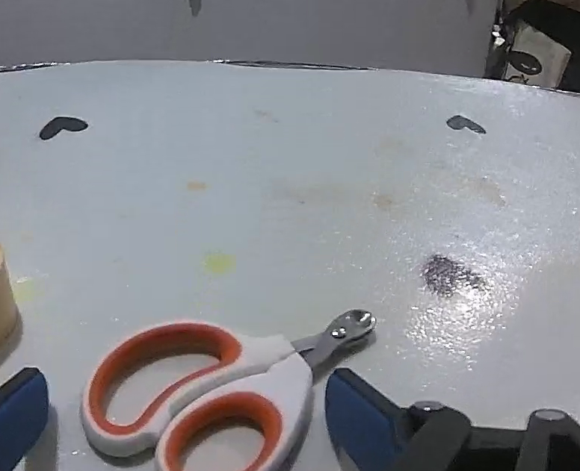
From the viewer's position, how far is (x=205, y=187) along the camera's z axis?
0.851ft

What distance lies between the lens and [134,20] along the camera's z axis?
88.9 cm

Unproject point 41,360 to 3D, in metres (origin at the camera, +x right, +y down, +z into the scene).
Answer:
(-0.079, 0.040, 0.163)

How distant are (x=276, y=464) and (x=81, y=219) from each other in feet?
0.47

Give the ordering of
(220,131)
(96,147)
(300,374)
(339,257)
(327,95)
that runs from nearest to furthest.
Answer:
(300,374), (339,257), (96,147), (220,131), (327,95)

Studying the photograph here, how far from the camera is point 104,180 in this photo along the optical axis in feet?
0.84

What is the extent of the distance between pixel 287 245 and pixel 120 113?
0.506 ft

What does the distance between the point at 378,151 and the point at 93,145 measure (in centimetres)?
15.7

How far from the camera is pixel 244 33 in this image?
0.94 m

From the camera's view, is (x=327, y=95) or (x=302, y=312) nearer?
(x=302, y=312)

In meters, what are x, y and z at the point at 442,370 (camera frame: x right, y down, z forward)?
(0.052, 0.045, 0.181)

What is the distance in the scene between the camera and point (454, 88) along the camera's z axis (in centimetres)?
41.8

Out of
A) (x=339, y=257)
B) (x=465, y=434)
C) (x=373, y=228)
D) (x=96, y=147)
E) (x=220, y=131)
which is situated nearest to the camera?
(x=465, y=434)

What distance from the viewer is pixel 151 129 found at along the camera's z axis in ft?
1.00

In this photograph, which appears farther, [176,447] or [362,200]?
[362,200]

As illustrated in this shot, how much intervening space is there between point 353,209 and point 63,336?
0.463ft

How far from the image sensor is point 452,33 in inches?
39.25

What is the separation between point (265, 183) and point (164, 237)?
64mm

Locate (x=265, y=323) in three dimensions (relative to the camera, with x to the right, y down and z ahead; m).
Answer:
(-0.008, 0.030, 0.191)

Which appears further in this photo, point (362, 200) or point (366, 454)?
point (362, 200)

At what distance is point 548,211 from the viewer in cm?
28.0

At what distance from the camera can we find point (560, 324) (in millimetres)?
206

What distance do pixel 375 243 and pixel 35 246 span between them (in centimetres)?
14.2
